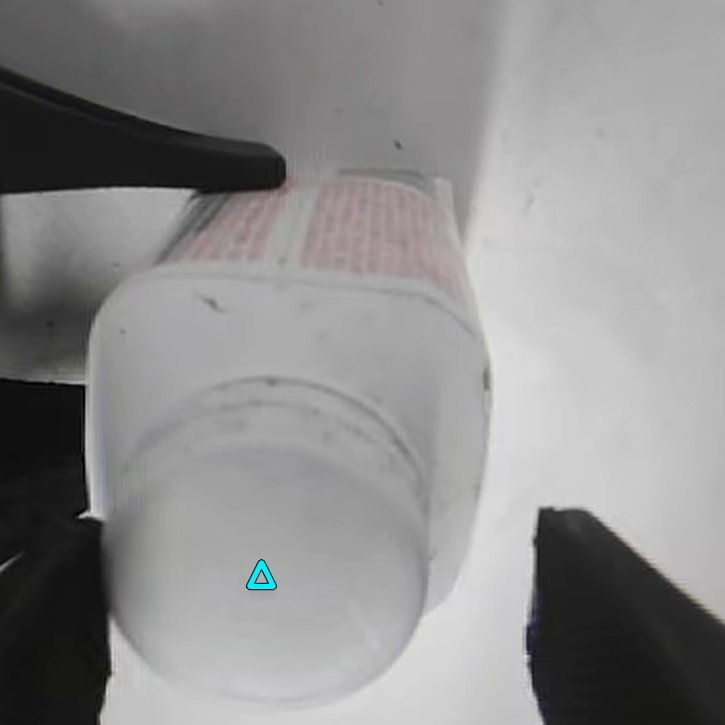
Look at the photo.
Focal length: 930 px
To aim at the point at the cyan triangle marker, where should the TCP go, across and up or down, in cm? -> I'd say 1 centimetre left and 1 centimetre up.
